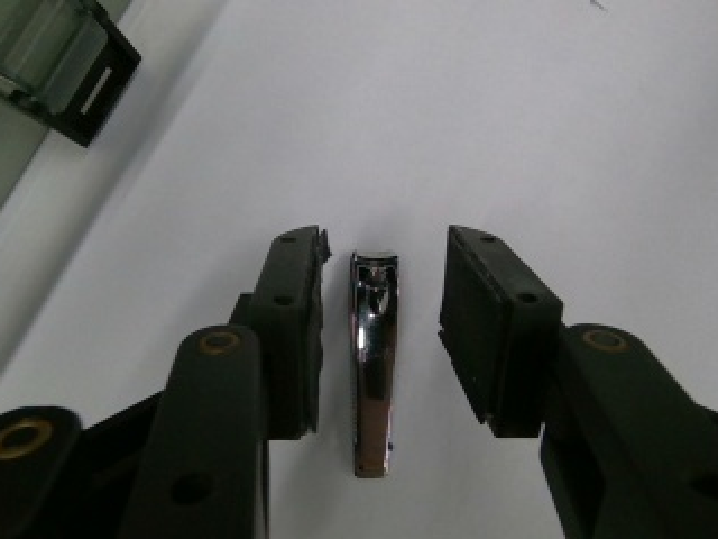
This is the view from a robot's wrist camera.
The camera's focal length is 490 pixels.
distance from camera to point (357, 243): 129 mm
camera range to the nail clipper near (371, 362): 120 mm
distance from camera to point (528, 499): 132 mm
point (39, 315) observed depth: 118 mm
